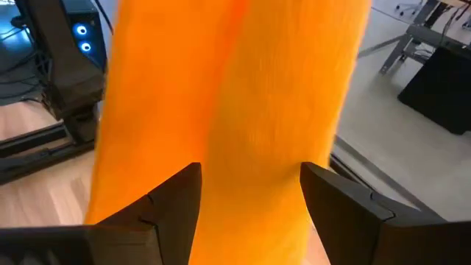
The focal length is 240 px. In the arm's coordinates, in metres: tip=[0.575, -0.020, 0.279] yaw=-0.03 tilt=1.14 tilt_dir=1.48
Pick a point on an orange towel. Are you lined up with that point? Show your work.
Orange towel: at (231, 69)
Going straight down, the gripper lands at: (254, 180)
Error right in the image ≈ -0.016 m
Error up in the image ≈ 0.032 m
Image right, in the arm's axes = (cos(yaw), sin(yaw)) = (cos(-0.03), sin(-0.03)) = (1.000, -0.030)
Image up, in the arm's axes = (-sin(yaw), cos(yaw)) = (0.030, 1.000)
Move = error right * image right + error up * image up = -0.016 * (1.000, -0.030) + 0.032 * (0.030, 1.000) = (-0.015, 0.032) m
New position = tip + move = (0.575, -0.020) + (-0.015, 0.032) = (0.560, 0.012) m
Length of the move = sqrt((-0.015)^2 + 0.032^2) = 0.035 m
Lined up (within 0.02 m)? 0.035 >= 0.02, so no
